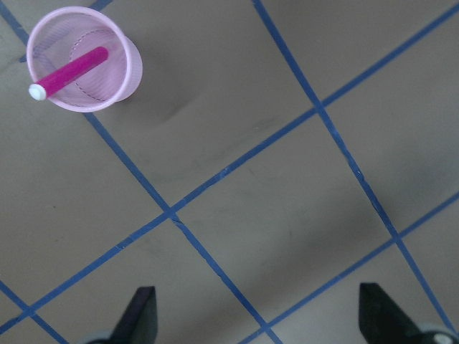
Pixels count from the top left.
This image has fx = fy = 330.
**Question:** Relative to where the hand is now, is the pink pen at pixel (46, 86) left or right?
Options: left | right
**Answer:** left

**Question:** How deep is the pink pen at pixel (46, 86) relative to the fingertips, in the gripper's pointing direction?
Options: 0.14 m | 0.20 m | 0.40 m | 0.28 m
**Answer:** 0.14 m

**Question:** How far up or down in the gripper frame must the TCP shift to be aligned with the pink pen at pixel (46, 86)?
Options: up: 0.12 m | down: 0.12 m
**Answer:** up: 0.12 m

